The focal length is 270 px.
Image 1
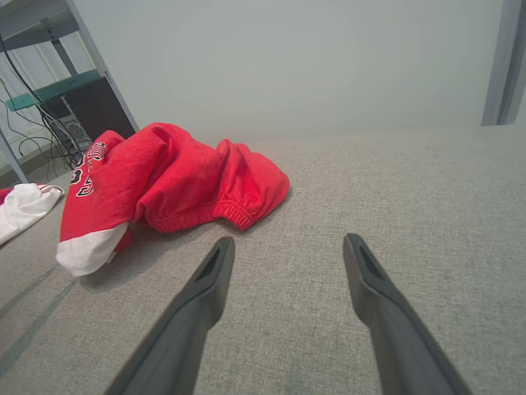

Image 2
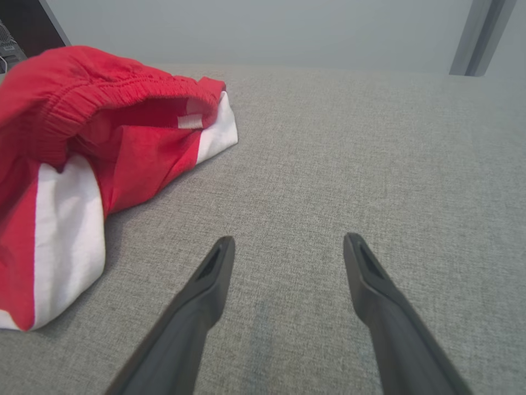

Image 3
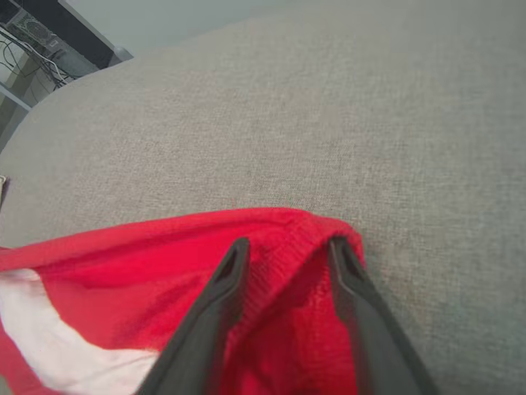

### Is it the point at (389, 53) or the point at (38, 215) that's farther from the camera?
the point at (38, 215)

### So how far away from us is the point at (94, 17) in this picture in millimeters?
696 millimetres

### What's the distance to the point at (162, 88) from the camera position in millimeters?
274 millimetres

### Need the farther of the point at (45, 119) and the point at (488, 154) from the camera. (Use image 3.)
the point at (45, 119)

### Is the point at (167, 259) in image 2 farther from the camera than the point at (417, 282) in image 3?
yes

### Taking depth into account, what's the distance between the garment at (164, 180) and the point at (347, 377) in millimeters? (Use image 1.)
199 millimetres

